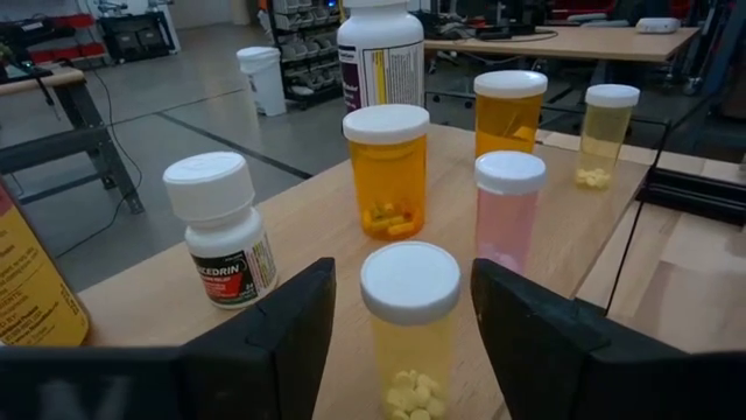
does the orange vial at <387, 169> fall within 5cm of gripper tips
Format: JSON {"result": false}
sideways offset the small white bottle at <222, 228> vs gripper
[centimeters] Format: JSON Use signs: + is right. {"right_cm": -7.4}
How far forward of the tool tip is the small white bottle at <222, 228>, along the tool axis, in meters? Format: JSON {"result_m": 0.049}
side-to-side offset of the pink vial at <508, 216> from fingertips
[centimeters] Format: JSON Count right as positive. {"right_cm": 4.3}
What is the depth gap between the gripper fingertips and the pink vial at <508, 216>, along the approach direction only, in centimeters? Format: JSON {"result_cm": 4.5}
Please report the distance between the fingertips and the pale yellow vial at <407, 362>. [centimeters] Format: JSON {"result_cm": 2.3}
